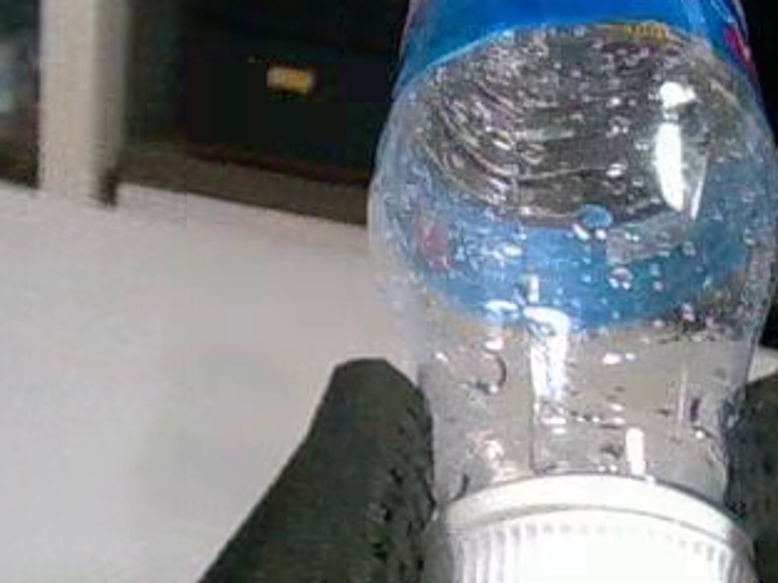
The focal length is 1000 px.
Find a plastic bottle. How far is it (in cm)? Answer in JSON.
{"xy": [579, 242], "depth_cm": 10.3}
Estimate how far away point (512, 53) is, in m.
0.11
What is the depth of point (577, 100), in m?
0.11
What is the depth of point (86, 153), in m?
1.10
